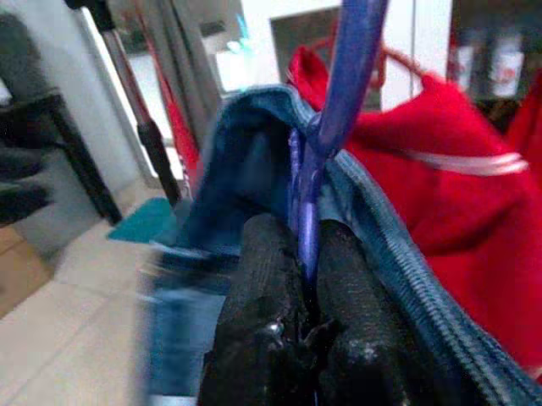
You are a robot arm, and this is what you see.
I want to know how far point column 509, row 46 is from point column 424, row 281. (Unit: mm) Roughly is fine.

Approximately 783 millimetres.

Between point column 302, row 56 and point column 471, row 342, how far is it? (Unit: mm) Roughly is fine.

Approximately 341 millimetres.

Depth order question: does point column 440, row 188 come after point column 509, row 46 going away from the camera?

No.

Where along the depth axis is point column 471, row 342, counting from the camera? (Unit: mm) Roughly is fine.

Approximately 67 millimetres.

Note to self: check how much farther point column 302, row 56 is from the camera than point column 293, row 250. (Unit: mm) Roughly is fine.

Approximately 284 millimetres.

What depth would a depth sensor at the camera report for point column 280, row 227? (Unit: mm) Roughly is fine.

Approximately 80 millimetres.

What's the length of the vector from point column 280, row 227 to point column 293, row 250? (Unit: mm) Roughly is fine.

Approximately 8 millimetres.

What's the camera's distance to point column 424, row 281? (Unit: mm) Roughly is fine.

Approximately 76 millimetres.

